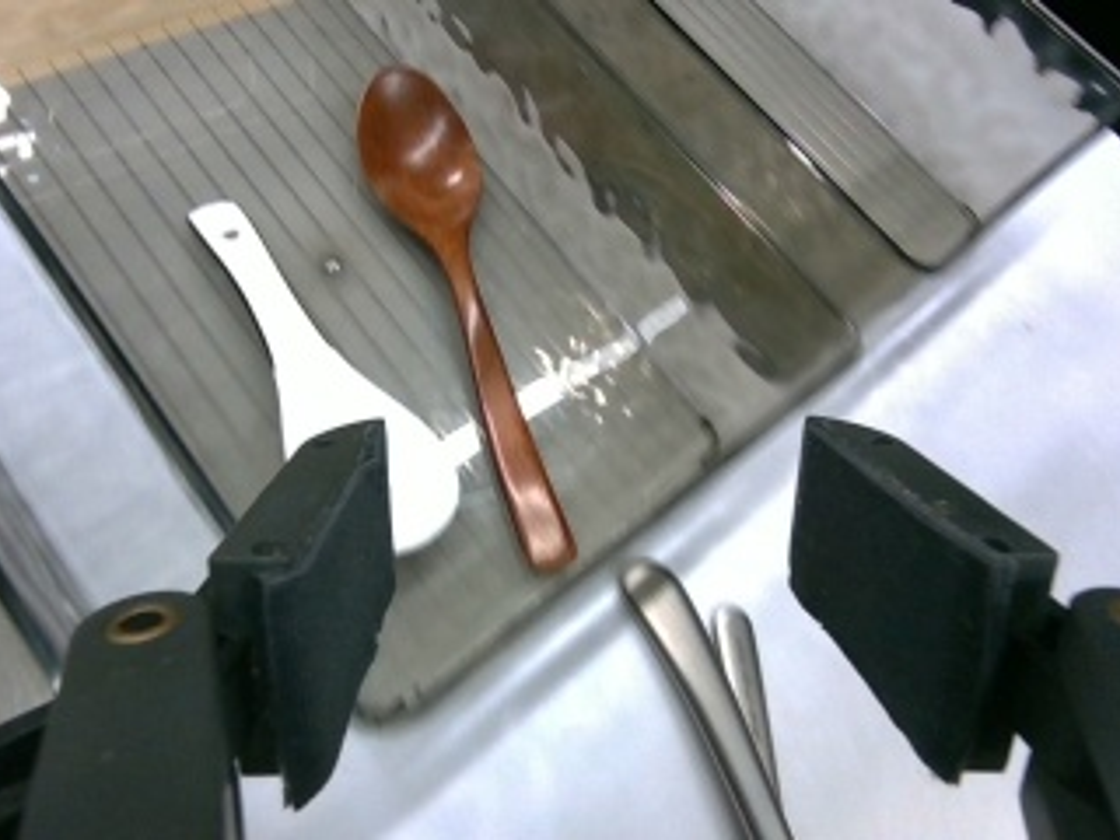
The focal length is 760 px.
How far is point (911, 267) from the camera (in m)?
0.319
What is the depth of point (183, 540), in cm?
21.0
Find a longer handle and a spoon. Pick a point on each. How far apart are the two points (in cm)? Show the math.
Longer handle: at (537, 516), depth: about 22.8 cm
Spoon: at (418, 155), depth: about 25.4 cm
Offset across the image: about 12.4 cm
Depth offset = 25.4 - 22.8 = 2.6 cm
Distance = sqrt(offset across the image^2 + depth offset^2) = sqrt(12.4^2 + 2.6^2) = 12.7 cm
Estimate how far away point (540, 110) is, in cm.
30.3
